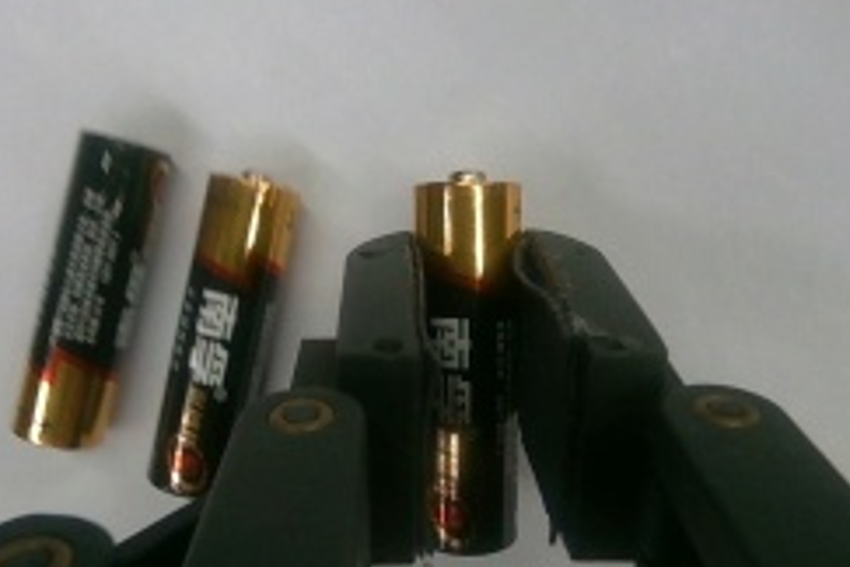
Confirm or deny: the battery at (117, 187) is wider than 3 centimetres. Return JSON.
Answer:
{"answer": false}
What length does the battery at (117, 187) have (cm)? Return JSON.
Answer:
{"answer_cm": 4.8}
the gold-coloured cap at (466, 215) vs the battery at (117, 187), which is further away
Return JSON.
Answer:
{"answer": "battery"}
